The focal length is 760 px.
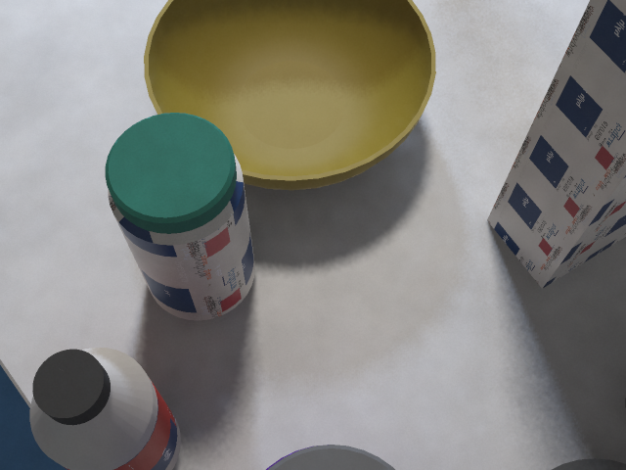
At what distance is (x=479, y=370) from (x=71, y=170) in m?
0.30

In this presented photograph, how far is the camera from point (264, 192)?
0.52 m

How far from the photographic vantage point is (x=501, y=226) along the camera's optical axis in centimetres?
49.6

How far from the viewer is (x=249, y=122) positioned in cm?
53.8

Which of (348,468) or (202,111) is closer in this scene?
(348,468)

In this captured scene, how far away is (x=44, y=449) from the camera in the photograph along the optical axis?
34.9 cm

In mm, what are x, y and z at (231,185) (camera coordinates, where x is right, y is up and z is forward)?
(-40, 24, 371)

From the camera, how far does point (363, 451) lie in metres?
0.32

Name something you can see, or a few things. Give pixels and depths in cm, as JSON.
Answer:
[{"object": "bowl", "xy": [295, 80], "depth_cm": 55.5}, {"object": "bottle", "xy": [102, 413], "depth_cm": 33.5}, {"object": "jar", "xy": [183, 213], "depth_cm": 35.9}]

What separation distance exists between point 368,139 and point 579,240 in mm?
162

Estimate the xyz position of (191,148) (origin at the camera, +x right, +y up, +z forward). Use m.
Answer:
(-0.060, 0.043, 0.375)

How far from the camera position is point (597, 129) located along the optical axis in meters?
0.36

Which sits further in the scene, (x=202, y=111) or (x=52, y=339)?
(x=202, y=111)

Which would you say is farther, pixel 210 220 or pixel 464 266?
pixel 464 266

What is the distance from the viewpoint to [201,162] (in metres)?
0.37

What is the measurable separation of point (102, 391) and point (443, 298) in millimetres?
238

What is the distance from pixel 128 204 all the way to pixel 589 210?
23.6 cm

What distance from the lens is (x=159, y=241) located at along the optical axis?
1.224 ft
